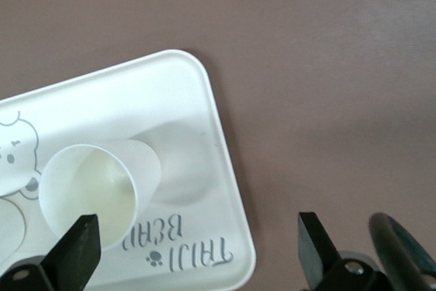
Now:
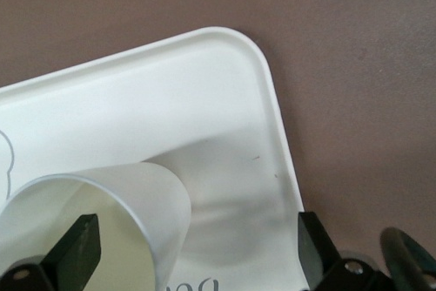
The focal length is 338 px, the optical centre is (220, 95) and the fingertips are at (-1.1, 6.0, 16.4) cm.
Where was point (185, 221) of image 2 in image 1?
[157, 176]
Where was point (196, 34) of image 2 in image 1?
[159, 54]
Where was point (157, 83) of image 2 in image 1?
[135, 86]
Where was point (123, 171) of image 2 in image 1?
[115, 143]
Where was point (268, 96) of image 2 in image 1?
[208, 95]
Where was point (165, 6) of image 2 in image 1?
[139, 35]
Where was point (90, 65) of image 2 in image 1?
[88, 76]
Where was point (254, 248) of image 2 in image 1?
[203, 193]
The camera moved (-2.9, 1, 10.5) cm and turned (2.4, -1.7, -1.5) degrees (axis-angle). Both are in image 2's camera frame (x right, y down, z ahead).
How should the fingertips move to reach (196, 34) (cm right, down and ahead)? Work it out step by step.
Match in image 1: (159, 54)
Lens distortion: small
With the camera's turn undone = (159, 54) rotated by (-2.4, 1.7, 1.5) degrees = (170, 67)
Shift in y = 67 - 34 = 33 px
Pixels from centre = 67 - 95 = -28 px
Depth = (focal length * move down - pixels from centre * move ahead) / shift = (338 * 1 - (-28) * 10.5) / 33 = (338 - (-294)) / 33 = 632 / 33 = 19.2 cm
Right of the camera = (x - centre x) * depth / focal length = (196 - 220) * 19.2 / 338 = -1.4 cm
Down from the camera = (y - centre y) * depth / focal length = (34 - 95) * 19.2 / 338 = -3.5 cm
From the fingertips = (right, down, depth) - fingertips = (-1.4, -3.5, 19.2) - (-1.1, 6.0, 16.4) = (-0.3, -9.5, 2.8) cm
Between the fingers? no
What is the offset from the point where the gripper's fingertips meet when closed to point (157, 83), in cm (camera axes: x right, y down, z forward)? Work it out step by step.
Match in image 1: (135, 86)
Lens distortion: small
With the camera's turn undone = (135, 86) rotated by (-2.4, 1.7, 1.5) degrees = (146, 98)
Shift in y = 98 - 83 = 15 px
Pixels from centre = 98 - 95 = 3 px
Depth = (focal length * move down - pixels from centre * move ahead) / shift = (338 * 1 - 3 * 10.5) / 15 = (338 - 31.5) / 15 = 306.5 / 15 = 20.4 cm
Right of the camera = (x - centre x) * depth / focal length = (157 - 220) * 20.4 / 338 = -3.8 cm
Down from the camera = (y - centre y) * depth / focal length = (83 - 95) * 20.4 / 338 = -0.7 cm
From the fingertips = (right, down, depth) - fingertips = (-3.8, -0.7, 20.4) - (-1.1, 6.0, 16.4) = (-2.7, -6.7, 4.0) cm
Between the fingers? no
